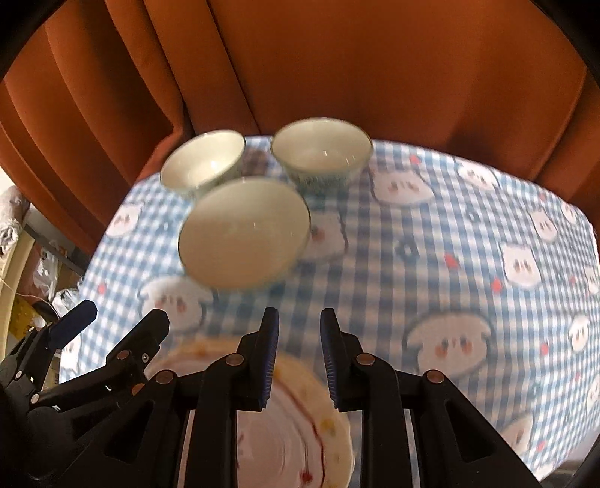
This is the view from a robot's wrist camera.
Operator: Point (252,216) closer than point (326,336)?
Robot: no
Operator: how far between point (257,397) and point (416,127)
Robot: ~42.0 cm
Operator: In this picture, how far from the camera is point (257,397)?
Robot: ~6.4 cm
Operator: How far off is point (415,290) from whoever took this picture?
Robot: ~23.0 cm
